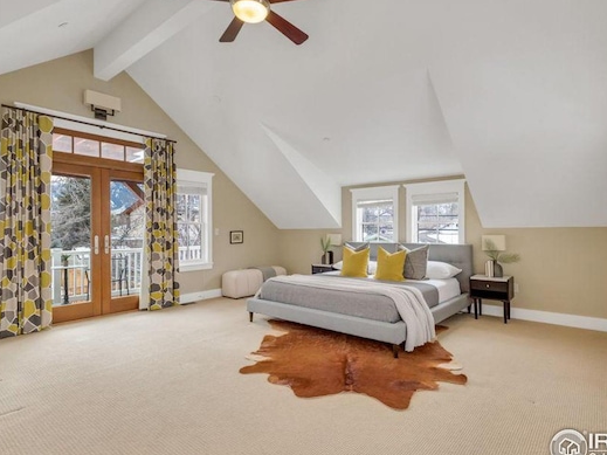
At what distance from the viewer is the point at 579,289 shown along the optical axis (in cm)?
439

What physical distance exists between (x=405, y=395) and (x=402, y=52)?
3255mm

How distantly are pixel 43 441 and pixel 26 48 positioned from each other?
3.84 m

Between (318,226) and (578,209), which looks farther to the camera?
(318,226)

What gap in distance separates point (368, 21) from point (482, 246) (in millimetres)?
3383

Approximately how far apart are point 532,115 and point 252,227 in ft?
17.0

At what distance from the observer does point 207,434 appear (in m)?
2.18

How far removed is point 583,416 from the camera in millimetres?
2247

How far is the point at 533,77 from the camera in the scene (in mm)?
3338

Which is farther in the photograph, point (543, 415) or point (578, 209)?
point (578, 209)

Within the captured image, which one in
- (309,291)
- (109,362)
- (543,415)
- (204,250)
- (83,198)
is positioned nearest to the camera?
(543,415)

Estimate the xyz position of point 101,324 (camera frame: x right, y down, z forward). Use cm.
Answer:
(-264, 128, 480)

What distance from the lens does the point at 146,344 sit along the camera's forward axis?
3.96m

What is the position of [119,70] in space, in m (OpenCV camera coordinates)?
(-2.42, -2.07, 4.97)

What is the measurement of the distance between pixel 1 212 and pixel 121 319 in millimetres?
1880

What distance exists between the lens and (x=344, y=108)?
15.6 ft

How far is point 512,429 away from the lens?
2122 mm

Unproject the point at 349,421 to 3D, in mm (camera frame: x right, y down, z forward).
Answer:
(298, 1257, 2280)

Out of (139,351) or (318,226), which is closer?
(139,351)

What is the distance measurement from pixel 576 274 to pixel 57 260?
6.85 m

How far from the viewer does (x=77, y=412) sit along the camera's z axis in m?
2.49

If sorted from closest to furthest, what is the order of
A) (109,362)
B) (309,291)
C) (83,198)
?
(109,362)
(309,291)
(83,198)

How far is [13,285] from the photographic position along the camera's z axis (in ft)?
14.2
